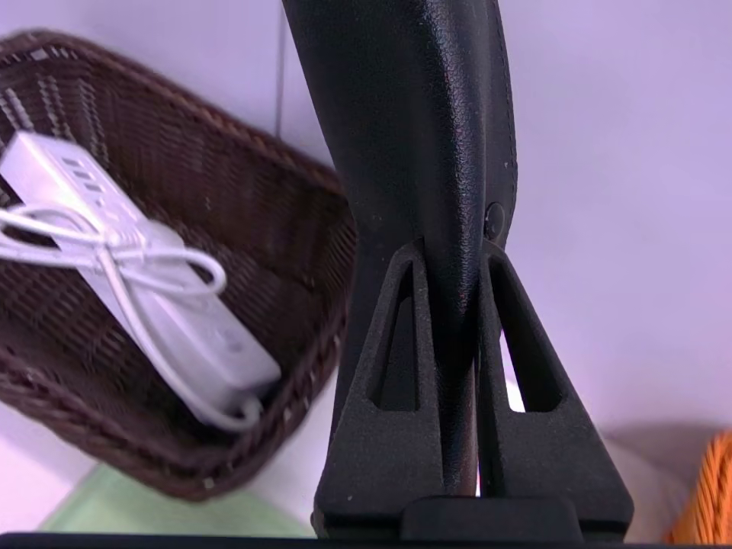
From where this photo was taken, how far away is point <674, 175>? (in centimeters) roughly 21.5 centimeters
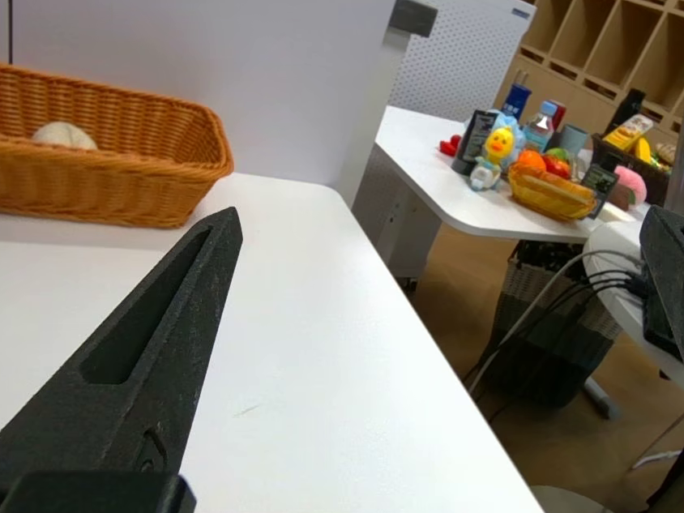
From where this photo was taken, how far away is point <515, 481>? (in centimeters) roughly 40.8 centimeters
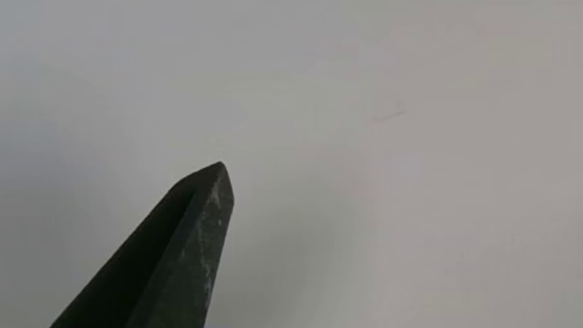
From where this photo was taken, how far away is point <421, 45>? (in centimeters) roughly 31.1 centimeters
